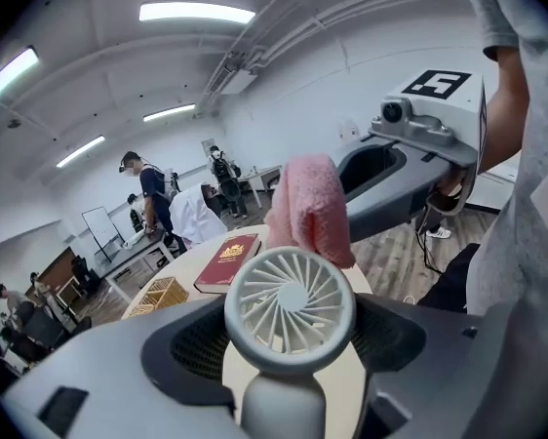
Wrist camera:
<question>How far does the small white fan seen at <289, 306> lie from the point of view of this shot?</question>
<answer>Roughly 66 mm</answer>
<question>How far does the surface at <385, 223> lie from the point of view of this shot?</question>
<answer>Roughly 82 mm</answer>
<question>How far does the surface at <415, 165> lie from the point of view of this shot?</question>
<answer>Roughly 74 mm</answer>
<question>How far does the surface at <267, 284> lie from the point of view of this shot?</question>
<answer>Roughly 73 mm</answer>
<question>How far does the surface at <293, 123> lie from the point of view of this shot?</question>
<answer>Roughly 2717 mm</answer>
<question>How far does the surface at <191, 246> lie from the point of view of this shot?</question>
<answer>Roughly 1122 mm</answer>
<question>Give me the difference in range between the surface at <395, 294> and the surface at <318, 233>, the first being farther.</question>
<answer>Roughly 775 mm</answer>
